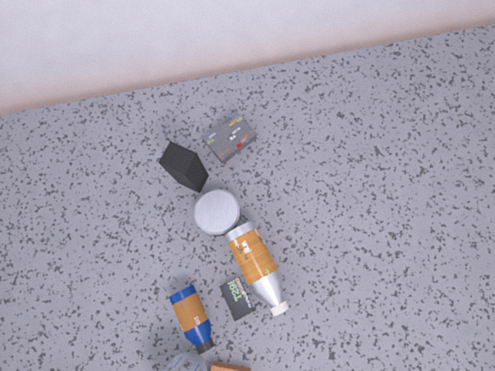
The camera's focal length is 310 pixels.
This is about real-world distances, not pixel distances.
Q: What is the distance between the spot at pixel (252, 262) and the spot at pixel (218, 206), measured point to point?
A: 0.119 m
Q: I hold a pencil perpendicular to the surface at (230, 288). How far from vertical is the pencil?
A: 0 deg
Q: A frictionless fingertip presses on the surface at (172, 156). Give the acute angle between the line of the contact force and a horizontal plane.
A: 90 deg
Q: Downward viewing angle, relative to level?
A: 76 deg
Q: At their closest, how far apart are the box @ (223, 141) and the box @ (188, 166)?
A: 0.035 m
